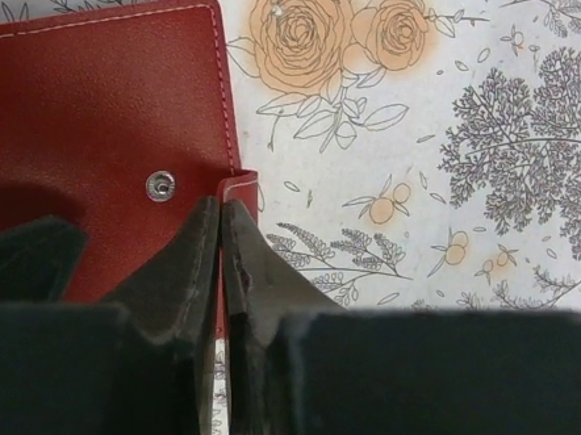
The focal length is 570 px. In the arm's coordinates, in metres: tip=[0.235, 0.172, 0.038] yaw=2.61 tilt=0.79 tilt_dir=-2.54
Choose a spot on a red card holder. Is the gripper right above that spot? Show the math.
Red card holder: pixel (88, 103)
Where the gripper would land: (176, 182)
Gap right in the image ≈ -0.031 m
Gap up in the image ≈ 0.028 m
Image right, in the arm's axes = (cos(yaw), sin(yaw)) = (cos(2.61), sin(2.61)) = (-0.862, 0.507)
Image up, in the arm's axes = (-sin(yaw), cos(yaw)) = (-0.507, -0.862)
Move = gap right × image right + gap up × image up = -0.031 × (-0.862, 0.507) + 0.028 × (-0.507, -0.862) = (0.013, -0.040) m
Target = tip + move = (0.235, 0.172) + (0.013, -0.040) = (0.248, 0.132) m
Distance to move = √(0.013² + (-0.040)²) = 0.042 m
Lined up (within 0.02 m)? 0.042 ≥ 0.02, so no
